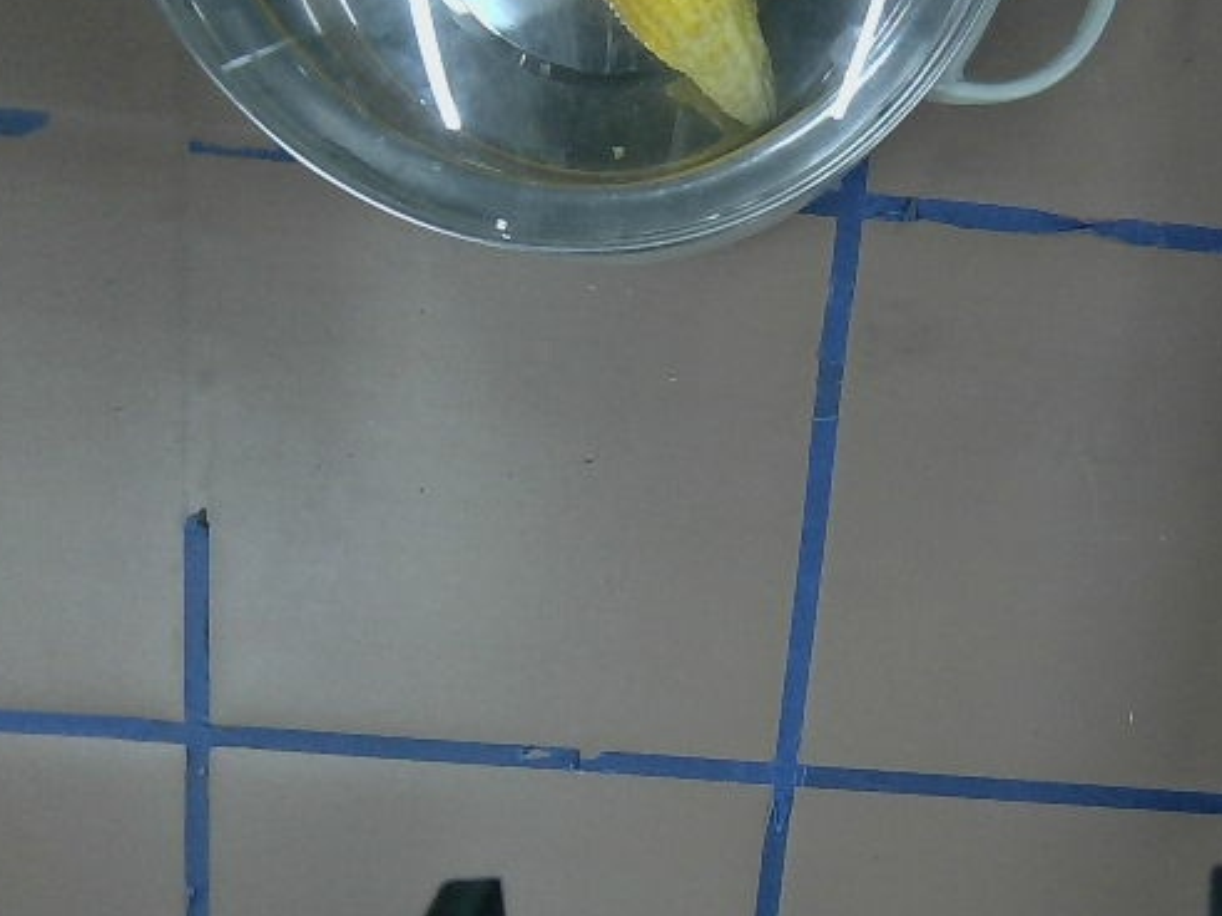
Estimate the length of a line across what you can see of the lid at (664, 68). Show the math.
Physical size ~ 19.5 cm
Edges: (207, 68), (946, 68)
Apparent size = 946 - 207 = 739 px
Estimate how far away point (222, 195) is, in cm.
43.2
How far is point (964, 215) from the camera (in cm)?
44.6
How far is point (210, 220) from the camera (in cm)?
43.4
